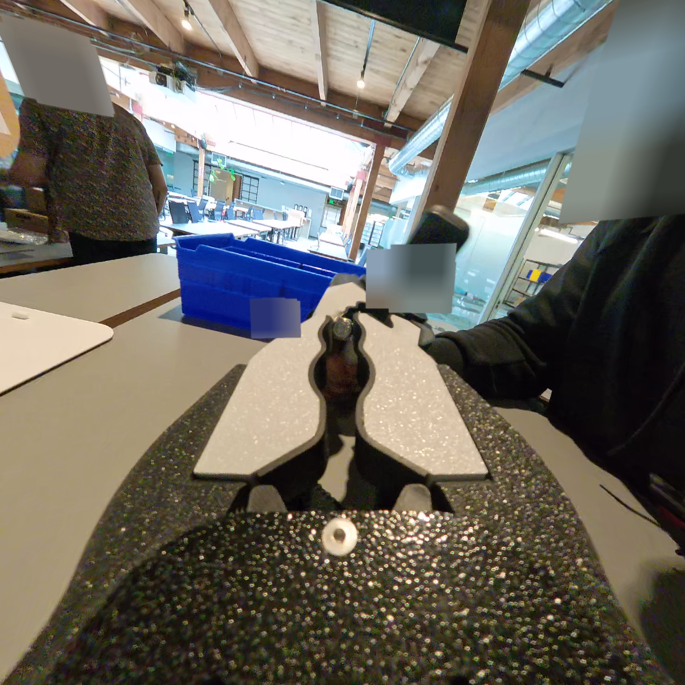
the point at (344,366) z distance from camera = 256 millimeters.
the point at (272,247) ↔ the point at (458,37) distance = 4280 millimeters.
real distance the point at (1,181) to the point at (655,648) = 2046 millimeters.
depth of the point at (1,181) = 1176 millimeters.
